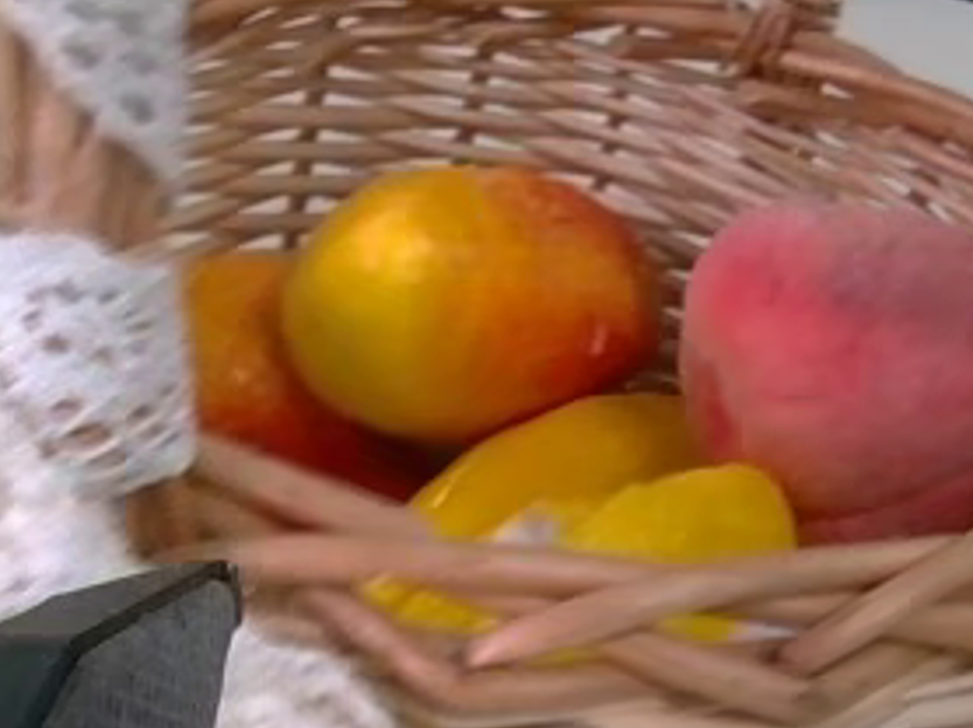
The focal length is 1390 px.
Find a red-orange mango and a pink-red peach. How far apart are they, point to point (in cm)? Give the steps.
Red-orange mango: at (470, 292), depth ≈ 23.9 cm
Pink-red peach: at (873, 358), depth ≈ 22.1 cm
Gap across the image ≈ 6.7 cm
Depth gap = 23.9 − 22.1 = 1.8 cm
Straight-line distance = √(gap across the image² + depth gap²) = √(6.7² + 1.8²) = 6.9 cm
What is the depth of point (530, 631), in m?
0.14
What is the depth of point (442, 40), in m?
0.28
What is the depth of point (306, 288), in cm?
23.3
